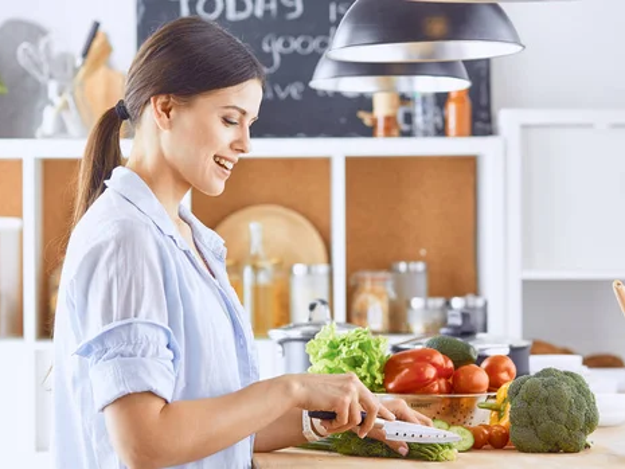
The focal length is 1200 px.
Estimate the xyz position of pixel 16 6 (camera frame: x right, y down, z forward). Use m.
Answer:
(-1.12, -0.87, 4.56)

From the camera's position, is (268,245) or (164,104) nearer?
(164,104)

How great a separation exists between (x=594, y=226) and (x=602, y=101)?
24.7 inches

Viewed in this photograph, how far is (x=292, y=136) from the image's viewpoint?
447 centimetres

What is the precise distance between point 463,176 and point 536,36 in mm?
613

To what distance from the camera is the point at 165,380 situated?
1669 mm

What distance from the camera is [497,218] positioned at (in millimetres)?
4257

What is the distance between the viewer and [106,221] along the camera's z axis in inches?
68.4

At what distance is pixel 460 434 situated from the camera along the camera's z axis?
221cm

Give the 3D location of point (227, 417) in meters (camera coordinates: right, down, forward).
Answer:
(-0.12, 0.26, 1.72)

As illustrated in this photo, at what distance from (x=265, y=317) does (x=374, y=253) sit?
0.56 meters

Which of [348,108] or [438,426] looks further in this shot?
[348,108]

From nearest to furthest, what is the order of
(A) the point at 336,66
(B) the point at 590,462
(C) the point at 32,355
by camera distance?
1. (B) the point at 590,462
2. (A) the point at 336,66
3. (C) the point at 32,355

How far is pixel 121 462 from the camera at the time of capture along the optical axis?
68.2 inches

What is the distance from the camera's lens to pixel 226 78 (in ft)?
6.07

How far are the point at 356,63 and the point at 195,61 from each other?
1208 mm

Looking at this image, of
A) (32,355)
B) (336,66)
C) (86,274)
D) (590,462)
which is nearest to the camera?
(86,274)

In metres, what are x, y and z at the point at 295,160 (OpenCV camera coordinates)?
(-0.07, -0.29, 4.65)

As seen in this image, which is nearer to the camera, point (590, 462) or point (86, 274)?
point (86, 274)

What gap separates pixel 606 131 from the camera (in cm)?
429

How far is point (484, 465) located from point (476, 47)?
1.06 meters

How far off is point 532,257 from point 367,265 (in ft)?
2.24

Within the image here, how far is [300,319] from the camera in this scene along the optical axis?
14.3ft
